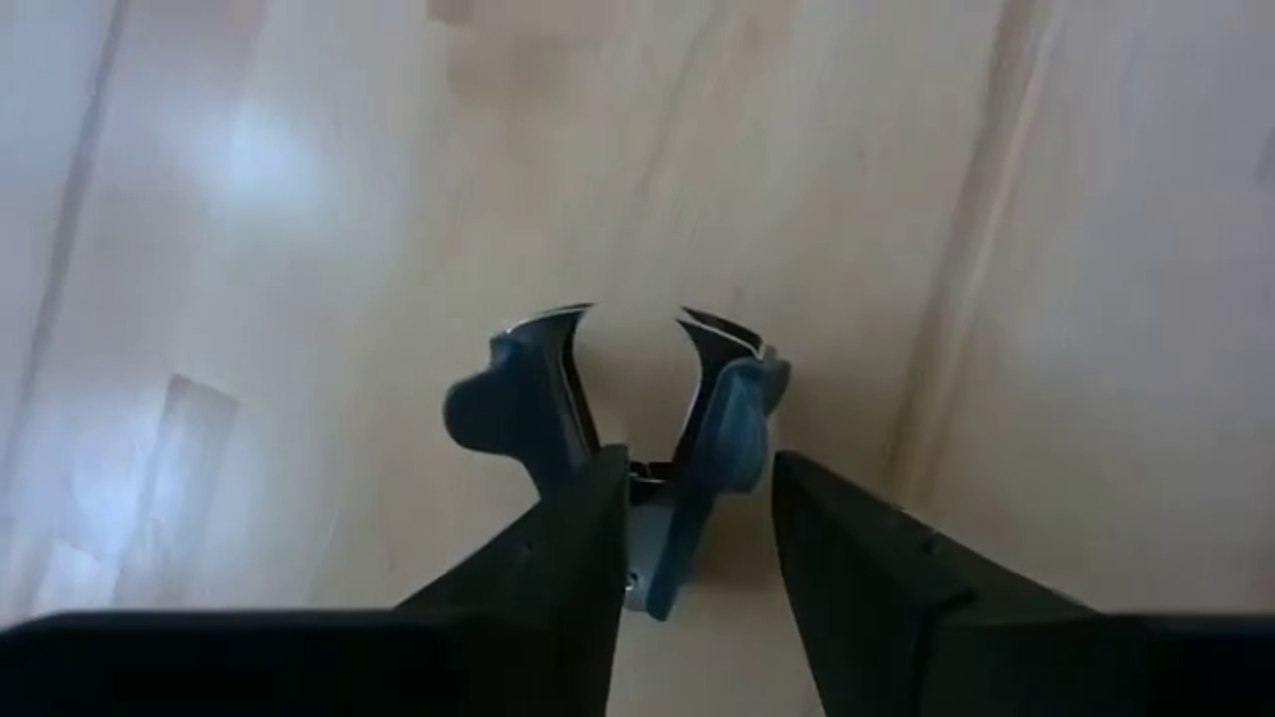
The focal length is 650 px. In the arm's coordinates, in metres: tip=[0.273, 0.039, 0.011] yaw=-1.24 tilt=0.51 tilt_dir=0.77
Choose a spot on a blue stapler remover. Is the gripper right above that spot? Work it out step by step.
Blue stapler remover: at (740, 427)
Going straight down, the gripper lands at: (703, 477)
Offset right in the image ~ 0.007 m
Offset up in the image ~ 0.008 m
Image right, in the arm's axes = (cos(yaw), sin(yaw)) = (cos(-1.24), sin(-1.24)) = (0.325, -0.946)
Image up, in the arm's axes = (-sin(yaw), cos(yaw)) = (0.946, 0.325)
Move = offset right * image right + offset up * image up = 0.007 * (0.325, -0.946) + 0.008 * (0.946, 0.325) = (0.010, -0.004) m
New position = tip + move = (0.273, 0.039) + (0.010, -0.004) = (0.283, 0.035) m
Length of the move = sqrt(0.010**2 + (-0.004)**2) = 0.011 m
Lined up (within 0.02 m)? 0.011 < 0.02, so yes
